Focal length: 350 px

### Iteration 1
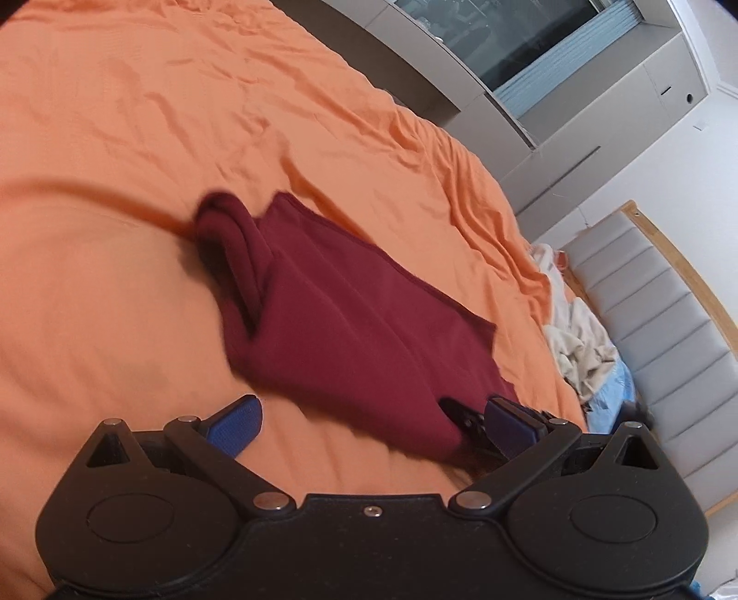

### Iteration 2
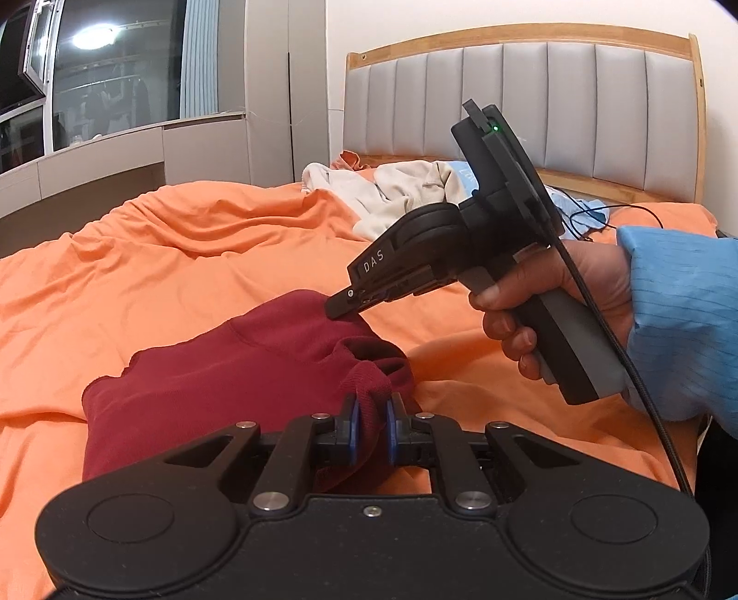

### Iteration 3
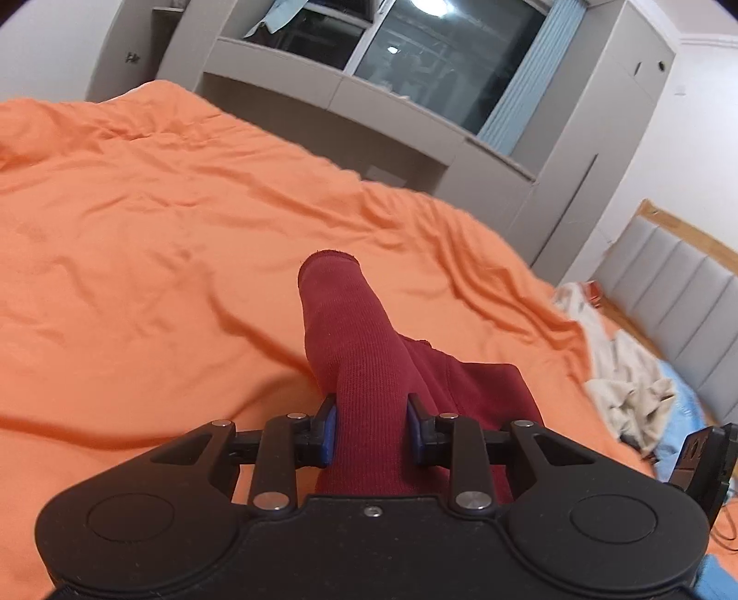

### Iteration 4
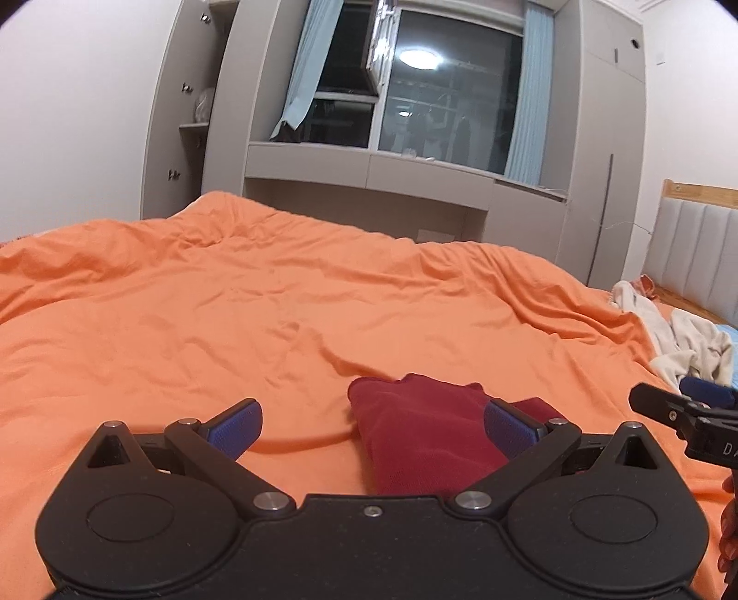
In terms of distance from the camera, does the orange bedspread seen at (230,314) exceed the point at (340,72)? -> no
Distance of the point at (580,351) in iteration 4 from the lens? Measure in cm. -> 67.1 cm
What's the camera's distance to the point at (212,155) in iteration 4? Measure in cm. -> 168.1 cm
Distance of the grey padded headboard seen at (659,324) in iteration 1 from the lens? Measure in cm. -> 104.2 cm
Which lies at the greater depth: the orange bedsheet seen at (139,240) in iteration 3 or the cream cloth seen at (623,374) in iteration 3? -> the cream cloth
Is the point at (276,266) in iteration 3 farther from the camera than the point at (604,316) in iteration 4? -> no
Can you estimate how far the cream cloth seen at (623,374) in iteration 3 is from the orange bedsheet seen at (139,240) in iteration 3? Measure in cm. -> 104.1 cm
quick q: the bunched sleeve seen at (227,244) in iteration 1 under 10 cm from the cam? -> no
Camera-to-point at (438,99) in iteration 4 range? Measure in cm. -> 224.6 cm
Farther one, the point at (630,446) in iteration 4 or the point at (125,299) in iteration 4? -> the point at (125,299) in iteration 4
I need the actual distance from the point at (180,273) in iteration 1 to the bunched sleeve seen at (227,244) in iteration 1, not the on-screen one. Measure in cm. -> 3.2 cm
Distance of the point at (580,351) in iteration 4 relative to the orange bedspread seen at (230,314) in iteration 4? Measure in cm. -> 73.8 cm
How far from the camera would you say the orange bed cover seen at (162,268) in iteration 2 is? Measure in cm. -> 61.0 cm
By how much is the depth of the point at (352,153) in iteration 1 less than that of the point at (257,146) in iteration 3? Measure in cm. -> 22.5 cm
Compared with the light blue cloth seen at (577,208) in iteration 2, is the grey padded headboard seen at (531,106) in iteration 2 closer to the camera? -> no
